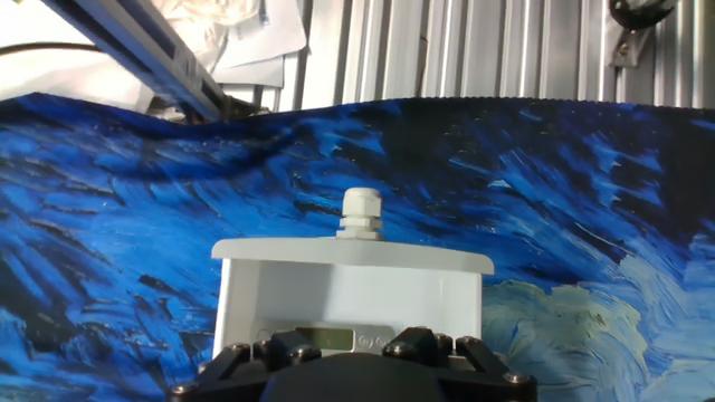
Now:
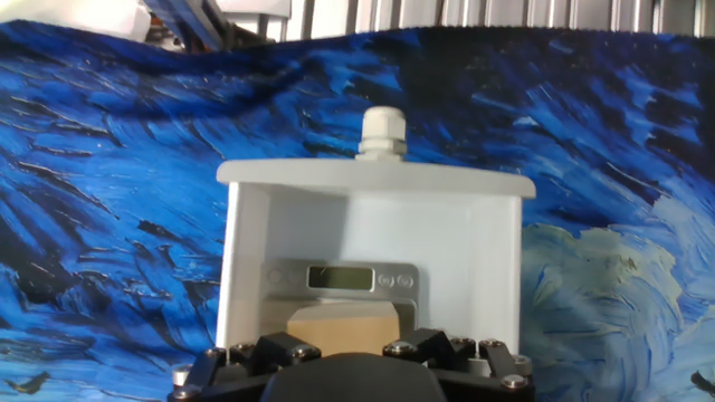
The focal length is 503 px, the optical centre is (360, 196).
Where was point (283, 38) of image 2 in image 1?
[276, 106]
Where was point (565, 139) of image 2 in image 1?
[536, 200]
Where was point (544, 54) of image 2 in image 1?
[515, 122]
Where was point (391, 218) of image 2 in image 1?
[370, 282]
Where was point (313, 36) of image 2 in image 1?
[304, 104]
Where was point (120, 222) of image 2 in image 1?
[122, 276]
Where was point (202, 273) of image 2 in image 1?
[198, 324]
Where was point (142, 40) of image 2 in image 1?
[146, 109]
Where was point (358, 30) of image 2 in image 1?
[344, 101]
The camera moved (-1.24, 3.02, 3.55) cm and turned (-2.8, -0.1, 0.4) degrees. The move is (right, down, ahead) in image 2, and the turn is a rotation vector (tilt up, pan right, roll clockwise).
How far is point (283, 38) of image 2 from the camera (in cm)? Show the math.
In image 1: (276, 106)
Lens distortion: small
Without the rotation = (276, 106) rotated by (2.8, 0.1, -0.4) degrees = (275, 81)
Disparity in y = 81 - 38 = 43 px
Pixels from centre = 81 - 196 = -115 px
Depth = (focal length * move down - pixels from centre * move ahead) / disparity = (503 * 3.02 - (-115) * 3.55) / 43 = (1519.06 - (-408.25)) / 43 = 1927.31 / 43 = 44.8 cm
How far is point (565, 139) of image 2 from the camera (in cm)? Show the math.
In image 1: (536, 200)
Lens distortion: small
Without the rotation = (536, 200) rotated by (2.8, 0.1, -0.4) degrees = (537, 174)
Disparity in y = 174 - 139 = 35 px
Pixels from centre = 174 - 196 = -22 px
Depth = (focal length * move down - pixels from centre * move ahead) / disparity = (503 * 3.02 - (-22) * 3.55) / 35 = (1519.06 - (-78.1)) / 35 = 1597.16 / 35 = 45.6 cm
